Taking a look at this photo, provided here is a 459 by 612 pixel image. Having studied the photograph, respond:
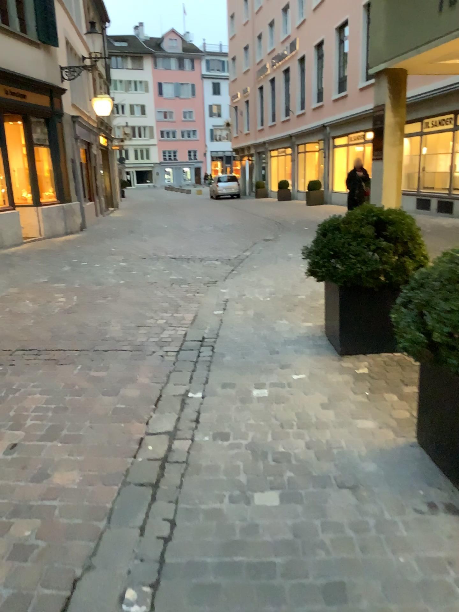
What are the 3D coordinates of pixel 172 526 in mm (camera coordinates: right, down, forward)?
(-213, 857, 1911)

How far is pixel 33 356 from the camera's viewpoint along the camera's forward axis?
3.70 m

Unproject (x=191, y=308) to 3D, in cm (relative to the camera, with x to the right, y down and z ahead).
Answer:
(-36, 9, 492)

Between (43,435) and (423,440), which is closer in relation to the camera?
(423,440)

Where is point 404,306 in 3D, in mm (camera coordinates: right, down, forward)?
(738, 28, 2125)

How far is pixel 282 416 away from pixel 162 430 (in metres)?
0.64

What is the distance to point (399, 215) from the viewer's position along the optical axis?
3521mm

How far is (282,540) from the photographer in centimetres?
179

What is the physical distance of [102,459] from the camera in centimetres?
236

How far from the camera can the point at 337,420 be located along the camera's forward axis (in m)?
2.63

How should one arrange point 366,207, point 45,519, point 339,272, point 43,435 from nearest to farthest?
point 45,519, point 43,435, point 339,272, point 366,207

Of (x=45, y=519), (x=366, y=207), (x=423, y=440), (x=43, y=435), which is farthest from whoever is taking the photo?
(x=366, y=207)

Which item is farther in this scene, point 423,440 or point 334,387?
point 334,387

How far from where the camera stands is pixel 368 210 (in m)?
3.61

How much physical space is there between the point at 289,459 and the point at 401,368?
50.6 inches

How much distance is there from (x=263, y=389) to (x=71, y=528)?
1.46 meters

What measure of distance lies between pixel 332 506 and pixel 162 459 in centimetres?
82

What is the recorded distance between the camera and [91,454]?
2395 millimetres

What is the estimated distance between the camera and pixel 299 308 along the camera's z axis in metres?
4.78

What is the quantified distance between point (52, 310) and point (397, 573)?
408 cm

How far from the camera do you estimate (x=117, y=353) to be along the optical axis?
147 inches

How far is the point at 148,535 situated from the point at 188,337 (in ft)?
7.52
